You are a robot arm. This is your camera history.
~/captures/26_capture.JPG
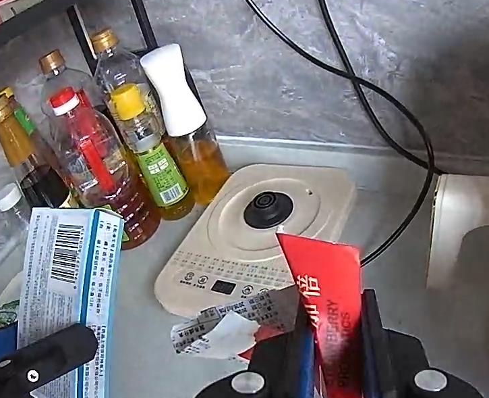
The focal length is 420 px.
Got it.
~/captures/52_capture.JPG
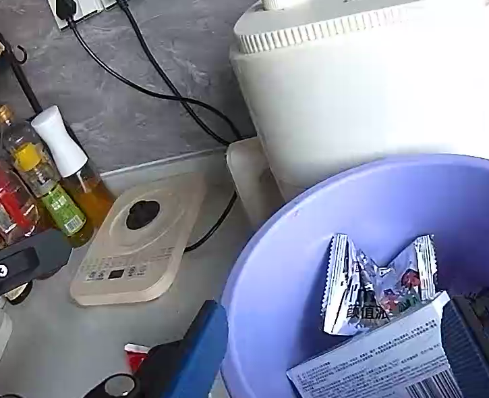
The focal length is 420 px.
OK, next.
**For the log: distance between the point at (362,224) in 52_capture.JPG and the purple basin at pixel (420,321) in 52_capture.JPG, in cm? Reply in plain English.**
The straight-line distance between the point at (362,224) in 52_capture.JPG and the purple basin at pixel (420,321) in 52_capture.JPG is 9.1 centimeters.

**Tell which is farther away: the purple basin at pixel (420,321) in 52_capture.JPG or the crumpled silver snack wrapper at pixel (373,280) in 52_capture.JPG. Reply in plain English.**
In terms of distance to the camera, between the purple basin at pixel (420,321) in 52_capture.JPG and the crumpled silver snack wrapper at pixel (373,280) in 52_capture.JPG the larger belongs to the crumpled silver snack wrapper.

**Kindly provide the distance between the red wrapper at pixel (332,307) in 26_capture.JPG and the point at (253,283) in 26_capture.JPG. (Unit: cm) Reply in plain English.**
A straight line from the red wrapper at pixel (332,307) in 26_capture.JPG to the point at (253,283) in 26_capture.JPG would be 29.9 centimeters long.

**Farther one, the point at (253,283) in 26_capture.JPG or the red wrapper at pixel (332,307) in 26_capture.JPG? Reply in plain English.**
Comparing the red wrapper at pixel (332,307) in 26_capture.JPG and the point at (253,283) in 26_capture.JPG, the more distant object is the point at (253,283) in 26_capture.JPG.

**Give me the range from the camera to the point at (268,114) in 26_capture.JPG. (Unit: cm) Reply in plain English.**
From where the picture was taken, the point at (268,114) in 26_capture.JPG is about 51.0 centimeters away.

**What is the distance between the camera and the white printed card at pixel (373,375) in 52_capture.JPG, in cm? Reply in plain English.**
The camera sees the white printed card at pixel (373,375) in 52_capture.JPG at a depth of 20.2 centimeters.

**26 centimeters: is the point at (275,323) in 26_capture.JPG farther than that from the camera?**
no

